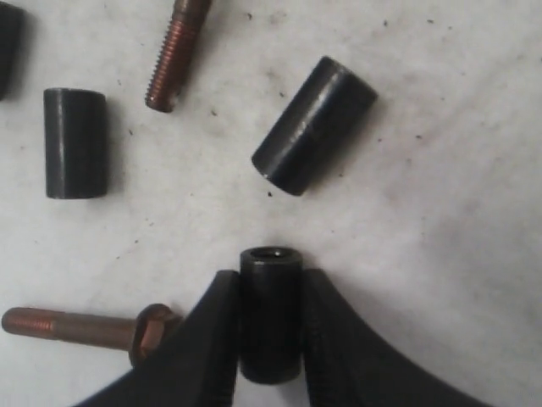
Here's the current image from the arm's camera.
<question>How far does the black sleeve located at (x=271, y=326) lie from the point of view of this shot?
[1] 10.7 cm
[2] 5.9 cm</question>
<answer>1</answer>
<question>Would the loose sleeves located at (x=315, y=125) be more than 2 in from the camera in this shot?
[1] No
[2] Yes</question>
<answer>2</answer>
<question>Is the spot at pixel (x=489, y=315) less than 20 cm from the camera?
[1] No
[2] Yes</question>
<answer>2</answer>
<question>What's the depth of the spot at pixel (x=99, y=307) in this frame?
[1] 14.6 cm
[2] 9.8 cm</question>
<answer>1</answer>
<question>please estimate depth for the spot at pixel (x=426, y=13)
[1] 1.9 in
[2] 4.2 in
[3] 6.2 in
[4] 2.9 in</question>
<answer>2</answer>
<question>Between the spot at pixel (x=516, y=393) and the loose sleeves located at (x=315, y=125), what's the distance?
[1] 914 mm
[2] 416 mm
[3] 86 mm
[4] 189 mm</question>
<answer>3</answer>
